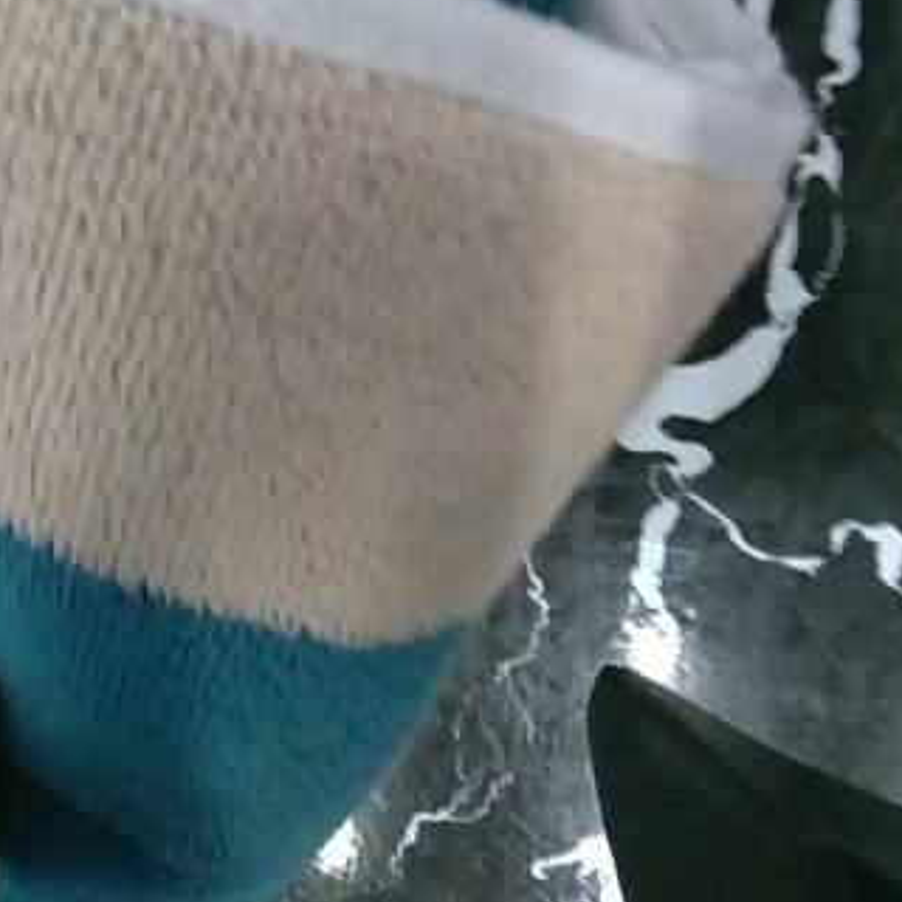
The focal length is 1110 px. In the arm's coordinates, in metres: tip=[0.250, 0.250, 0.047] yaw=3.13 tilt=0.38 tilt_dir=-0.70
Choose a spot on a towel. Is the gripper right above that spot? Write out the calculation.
Towel: pixel (111, 288)
Spot straight below the gripper: (299, 696)
Error right in the image: about -0.010 m
Error up in the image: about 0.065 m
Image right, in the arm's axes = (cos(yaw), sin(yaw)) = (cos(3.13), sin(3.13)) = (-1.000, 0.012)
Image up, in the arm's axes = (-sin(yaw), cos(yaw)) = (-0.012, -1.000)
Move = error right * image right + error up * image up = -0.010 * (-1.000, 0.012) + 0.065 * (-0.012, -1.000) = (0.009, -0.065) m
Target = tip + move = (0.250, 0.250) + (0.009, -0.065) = (0.259, 0.185) m
Length of the move = sqrt(0.009^2 + (-0.065)^2) = 0.066 m
Lined up (within 0.02 m)? 0.066 >= 0.02, so no
